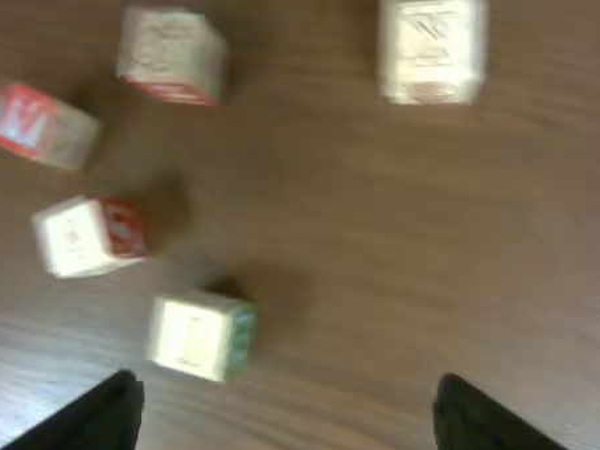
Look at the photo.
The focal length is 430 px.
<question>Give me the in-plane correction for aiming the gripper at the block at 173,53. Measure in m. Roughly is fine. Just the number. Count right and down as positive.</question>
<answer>-0.05, -0.07</answer>
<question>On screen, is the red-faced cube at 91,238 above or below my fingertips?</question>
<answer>above</answer>
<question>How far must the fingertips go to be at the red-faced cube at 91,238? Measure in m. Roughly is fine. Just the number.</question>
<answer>0.14</answer>
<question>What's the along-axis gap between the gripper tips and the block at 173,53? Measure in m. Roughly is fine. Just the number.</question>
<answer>0.13</answer>
